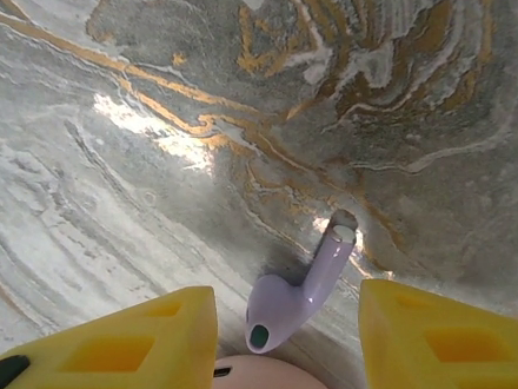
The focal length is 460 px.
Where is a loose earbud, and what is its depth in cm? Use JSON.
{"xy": [298, 291], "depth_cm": 10.6}
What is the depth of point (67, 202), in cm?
11.2
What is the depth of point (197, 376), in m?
0.08
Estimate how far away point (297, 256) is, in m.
0.10
